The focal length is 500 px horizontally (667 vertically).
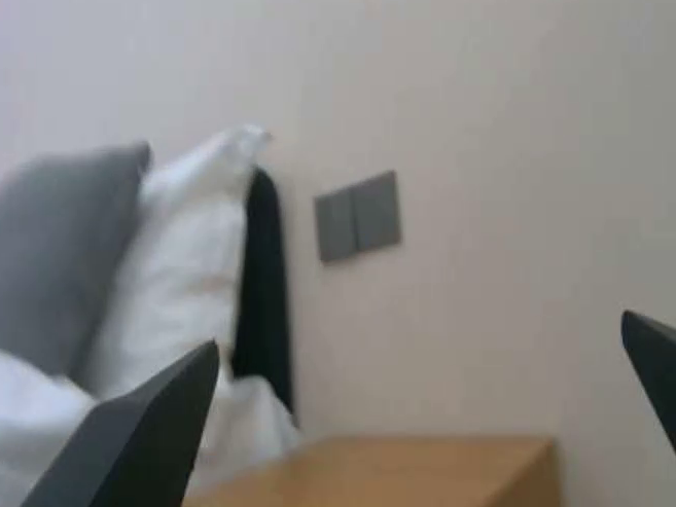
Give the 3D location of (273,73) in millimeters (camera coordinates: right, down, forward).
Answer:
(-122, -258, 999)

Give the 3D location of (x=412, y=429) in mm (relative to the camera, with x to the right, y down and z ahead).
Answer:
(120, 213, 796)

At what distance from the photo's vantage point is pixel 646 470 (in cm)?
58.1

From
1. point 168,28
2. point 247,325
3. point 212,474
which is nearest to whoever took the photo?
point 212,474

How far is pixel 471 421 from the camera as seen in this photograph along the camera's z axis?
0.73 m

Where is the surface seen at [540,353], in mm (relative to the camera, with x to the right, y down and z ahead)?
(280, 103, 669)

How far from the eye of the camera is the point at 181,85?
3.877 feet

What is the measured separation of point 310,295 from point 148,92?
623 mm

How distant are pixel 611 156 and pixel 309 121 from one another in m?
0.52

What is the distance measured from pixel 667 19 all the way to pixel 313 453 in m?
0.65

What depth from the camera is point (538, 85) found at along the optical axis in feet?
2.22

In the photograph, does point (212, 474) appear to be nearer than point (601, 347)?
No

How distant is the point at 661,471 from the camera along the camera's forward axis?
57.1 centimetres

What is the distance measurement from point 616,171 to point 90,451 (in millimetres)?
664

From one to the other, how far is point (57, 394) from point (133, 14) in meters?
1.03

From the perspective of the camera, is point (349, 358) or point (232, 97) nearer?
point (349, 358)

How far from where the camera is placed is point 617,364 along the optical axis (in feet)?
1.99

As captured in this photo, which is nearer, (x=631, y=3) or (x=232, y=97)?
(x=631, y=3)

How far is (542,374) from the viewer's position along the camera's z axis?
2.188ft

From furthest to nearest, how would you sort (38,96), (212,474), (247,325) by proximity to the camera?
(38,96)
(247,325)
(212,474)

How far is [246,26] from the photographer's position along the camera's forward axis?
1.05 metres

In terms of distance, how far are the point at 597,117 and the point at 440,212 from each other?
24.1 centimetres

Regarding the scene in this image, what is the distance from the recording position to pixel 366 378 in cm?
85.6
